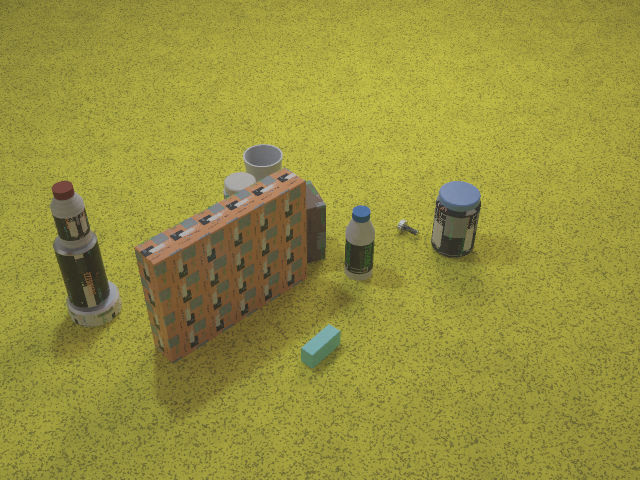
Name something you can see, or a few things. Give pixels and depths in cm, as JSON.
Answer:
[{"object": "can", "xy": [83, 273], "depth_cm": 118.7}]

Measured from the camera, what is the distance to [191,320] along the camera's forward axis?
3.856 ft

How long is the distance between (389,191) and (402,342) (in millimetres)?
396

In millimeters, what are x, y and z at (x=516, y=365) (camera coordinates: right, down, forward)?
(306, 196, 1198)

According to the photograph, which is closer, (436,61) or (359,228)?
(359,228)

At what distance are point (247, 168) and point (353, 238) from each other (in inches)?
11.00

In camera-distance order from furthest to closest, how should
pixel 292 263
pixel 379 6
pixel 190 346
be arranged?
1. pixel 379 6
2. pixel 292 263
3. pixel 190 346

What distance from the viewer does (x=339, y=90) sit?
5.991 ft

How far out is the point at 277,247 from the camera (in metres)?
1.237

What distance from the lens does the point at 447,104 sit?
1779mm

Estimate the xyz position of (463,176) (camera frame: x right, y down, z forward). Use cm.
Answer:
(29.3, -13.0, 156.9)

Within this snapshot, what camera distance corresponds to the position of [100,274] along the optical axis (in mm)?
1215

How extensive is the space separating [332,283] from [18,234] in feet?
1.958

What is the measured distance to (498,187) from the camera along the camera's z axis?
154.2cm

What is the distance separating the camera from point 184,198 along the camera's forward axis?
151.3 centimetres

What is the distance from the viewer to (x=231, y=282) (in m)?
1.198

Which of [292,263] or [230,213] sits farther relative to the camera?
[292,263]

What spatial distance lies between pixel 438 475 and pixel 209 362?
389 millimetres
